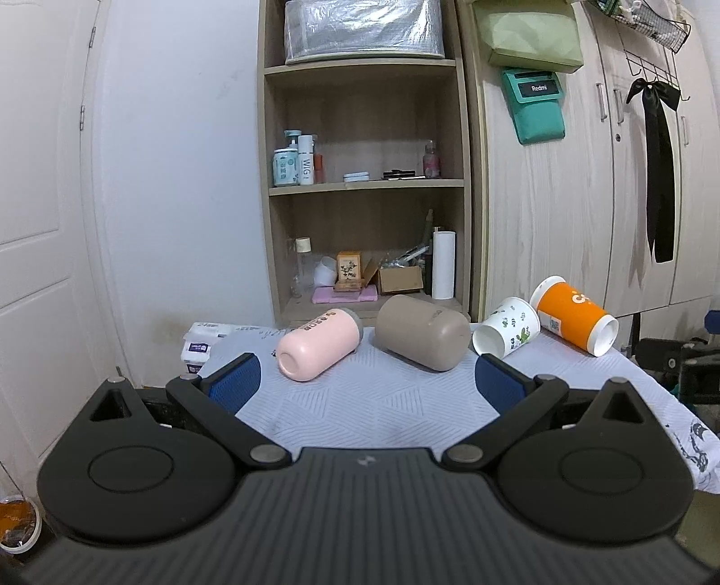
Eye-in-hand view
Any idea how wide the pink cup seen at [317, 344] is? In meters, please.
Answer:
0.061 meters.
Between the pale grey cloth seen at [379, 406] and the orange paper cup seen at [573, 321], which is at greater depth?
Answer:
The orange paper cup.
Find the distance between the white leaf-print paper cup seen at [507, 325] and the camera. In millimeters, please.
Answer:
395 millimeters.
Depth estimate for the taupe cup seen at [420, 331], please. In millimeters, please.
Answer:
384 millimeters.
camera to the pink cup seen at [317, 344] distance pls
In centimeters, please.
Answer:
38.2 centimeters.
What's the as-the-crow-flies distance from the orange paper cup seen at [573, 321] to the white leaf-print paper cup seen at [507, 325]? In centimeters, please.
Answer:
11.5 centimeters.
